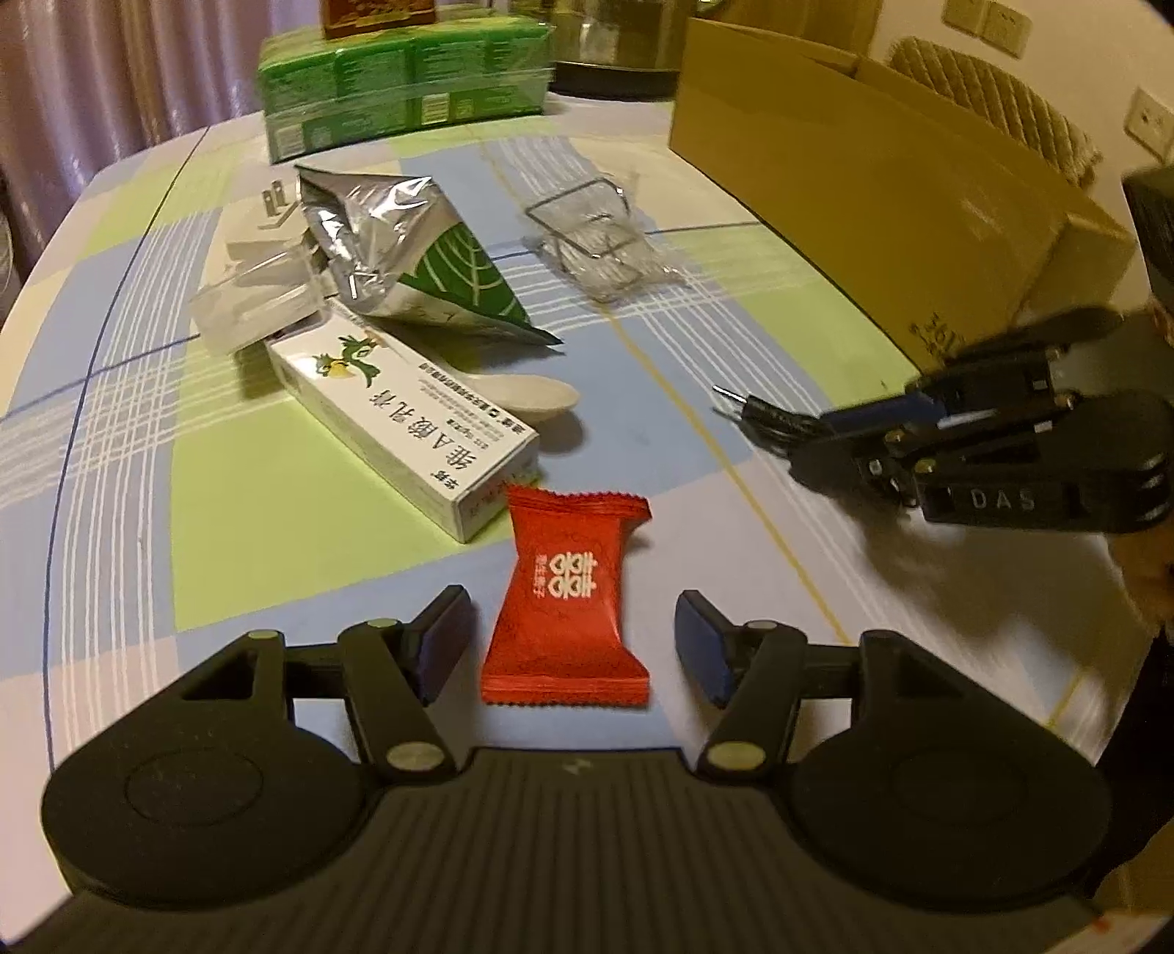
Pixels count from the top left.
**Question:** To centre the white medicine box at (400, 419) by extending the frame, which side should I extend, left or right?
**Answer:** left

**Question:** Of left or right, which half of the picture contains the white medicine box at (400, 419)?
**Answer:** left

